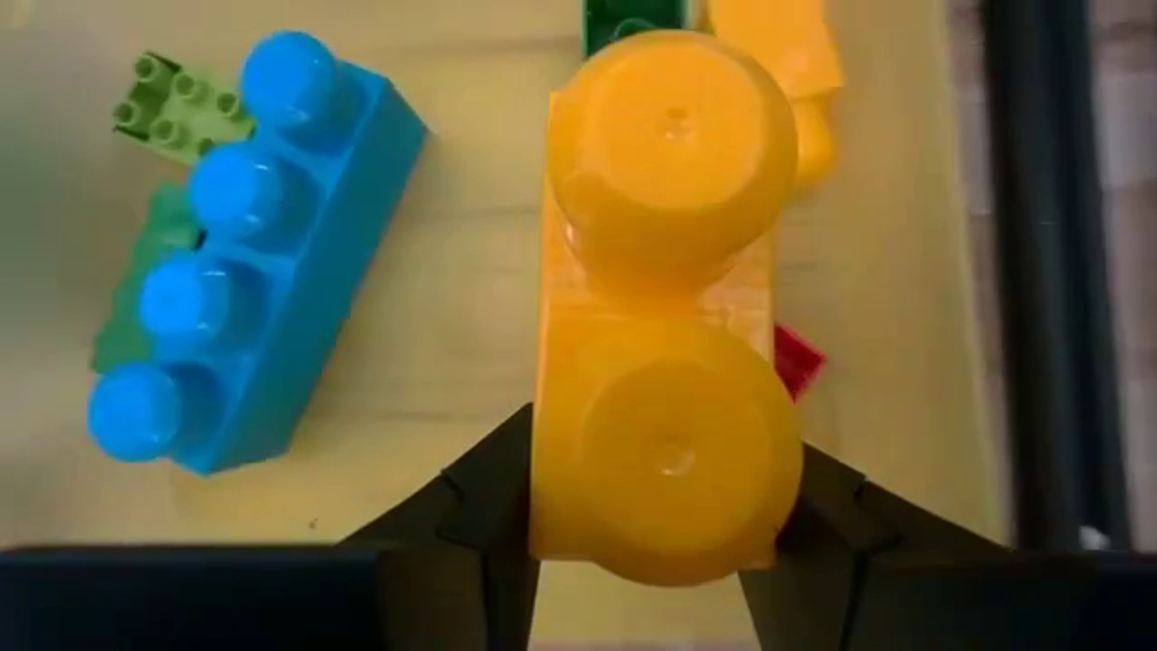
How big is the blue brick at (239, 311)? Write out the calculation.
Real size ≈ 12.1 cm
Endpoints: (172, 458), (353, 63)
Size in pixels = √((353 - 172)² + (458 - 63)²) = 434 px
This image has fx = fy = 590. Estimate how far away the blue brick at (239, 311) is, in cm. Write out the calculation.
Distance = focal length · real size / size in pixels = 590 · 12.1 / 434 = 16.4 cm
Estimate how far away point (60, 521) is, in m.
0.216
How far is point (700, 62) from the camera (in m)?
0.068
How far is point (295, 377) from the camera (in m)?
0.190
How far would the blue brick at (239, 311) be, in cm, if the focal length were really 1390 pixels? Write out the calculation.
Distance = focal length · real size / size in pixels = 1390 · 12.1 / 434 = 38.8 cm
